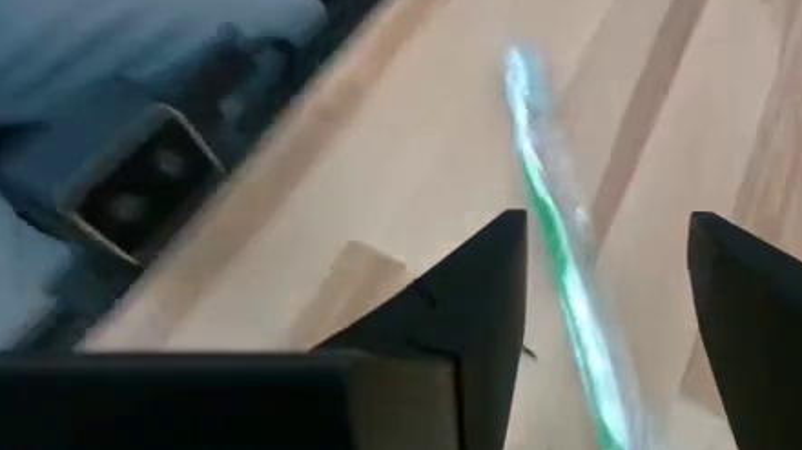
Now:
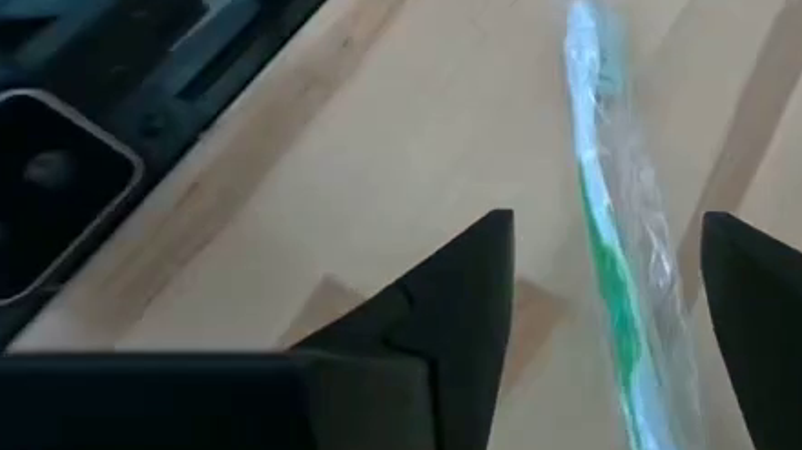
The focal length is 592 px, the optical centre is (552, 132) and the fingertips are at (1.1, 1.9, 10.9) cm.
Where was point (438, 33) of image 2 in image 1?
[414, 78]
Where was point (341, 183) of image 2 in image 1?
[355, 181]
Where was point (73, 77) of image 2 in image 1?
[190, 106]
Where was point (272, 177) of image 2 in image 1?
[304, 180]
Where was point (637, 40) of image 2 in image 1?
[553, 75]
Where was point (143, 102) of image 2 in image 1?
[222, 129]
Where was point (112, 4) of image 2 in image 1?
[212, 59]
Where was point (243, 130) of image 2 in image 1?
[280, 150]
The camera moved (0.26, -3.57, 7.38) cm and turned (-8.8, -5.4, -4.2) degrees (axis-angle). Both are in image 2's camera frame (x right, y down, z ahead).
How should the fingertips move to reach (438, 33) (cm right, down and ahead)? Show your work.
Same point in image 1: (414, 78)
Lens distortion: small
Corrected for the turn = (414, 78) rotated by (8.8, 5.4, 4.2) degrees = (477, -22)
Disparity in y = -22 − 33 = -55 px
Pixels from centre = -22 − 132 = -154 px
Depth = (focal length × move down − pixels from centre × move ahead) / disparity = (592 × (-3.57) − (-154) × 7.38) / (-55) = (-2113.44 − (-1136.52)) / (-55) = -976.92 / (-55) = 17.8 cm
Right of the camera = (x − centre x) × depth / focal length = (438 − 552) × 17.8 / 592 = -3.4 cm
Down from the camera = (y − centre y) × depth / focal length = (33 − 132) × 17.8 / 592 = -3.0 cm
Offset = (right, down, depth) − fingertips = (-3.4, -3.0, 17.8) − (1.1, 1.9, 10.9) = (-4.5, -4.9, 6.9) cm
Would the fingertips close on that exact spot? no
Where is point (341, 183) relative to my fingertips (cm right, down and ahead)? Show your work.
Same point in image 1: (355, 181)
Lens distortion: small
Corrected for the turn = (355, 181) rotated by (8.8, 5.4, 4.2) degrees = (416, 78)
Disparity in y = 78 − 183 = -105 px
Pixels from centre = 78 − 132 = -54 px
Depth = (focal length × move down − pixels from centre × move ahead) / disparity = (592 × (-3.57) − (-54) × 7.38) / (-105) = (-2113.44 − (-398.52)) / (-105) = -1714.92 / (-105) = 16.3 cm
Right of the camera = (x − centre x) × depth / focal length = (341 − 552) × 16.3 / 592 = -5.8 cm
Down from the camera = (y − centre y) × depth / focal length = (183 − 132) × 16.3 / 592 = 1.4 cm
Offset = (right, down, depth) − fingertips = (-5.8, 1.4, 16.3) − (1.1, 1.9, 10.9) = (-6.9, -0.5, 5.4) cm
Would the fingertips close on that exact spot? no
